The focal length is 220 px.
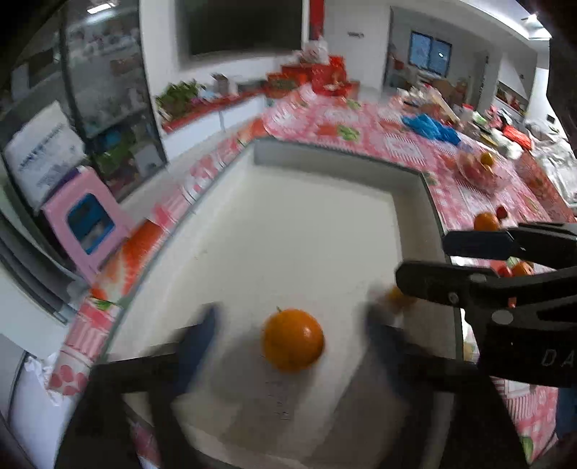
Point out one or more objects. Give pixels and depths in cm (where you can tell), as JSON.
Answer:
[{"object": "shallow white tray", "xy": [289, 224], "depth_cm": 20.5}, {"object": "large orange", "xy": [293, 339], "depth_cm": 10.5}, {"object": "smaller orange", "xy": [397, 298]}]

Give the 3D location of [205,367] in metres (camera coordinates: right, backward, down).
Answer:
(-0.054, -0.120, 0.077)

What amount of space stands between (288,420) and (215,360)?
60 mm

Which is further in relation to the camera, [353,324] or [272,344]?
[353,324]

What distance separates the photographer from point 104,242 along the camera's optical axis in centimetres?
72.0

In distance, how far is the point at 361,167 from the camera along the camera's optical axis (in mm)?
242

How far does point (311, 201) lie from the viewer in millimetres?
228

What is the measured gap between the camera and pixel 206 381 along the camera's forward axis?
0.114 meters

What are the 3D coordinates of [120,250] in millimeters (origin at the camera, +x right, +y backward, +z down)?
(-132, -136, 3)

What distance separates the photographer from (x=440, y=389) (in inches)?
2.27

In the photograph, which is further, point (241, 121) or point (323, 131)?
point (241, 121)

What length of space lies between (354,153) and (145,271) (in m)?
0.243

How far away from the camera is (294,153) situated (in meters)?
0.255

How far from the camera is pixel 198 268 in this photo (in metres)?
0.171

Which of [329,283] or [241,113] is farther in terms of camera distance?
[241,113]

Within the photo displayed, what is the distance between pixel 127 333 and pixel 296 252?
0.146 metres

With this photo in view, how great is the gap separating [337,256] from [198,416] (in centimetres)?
15.8

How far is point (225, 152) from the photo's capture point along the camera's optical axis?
245 mm
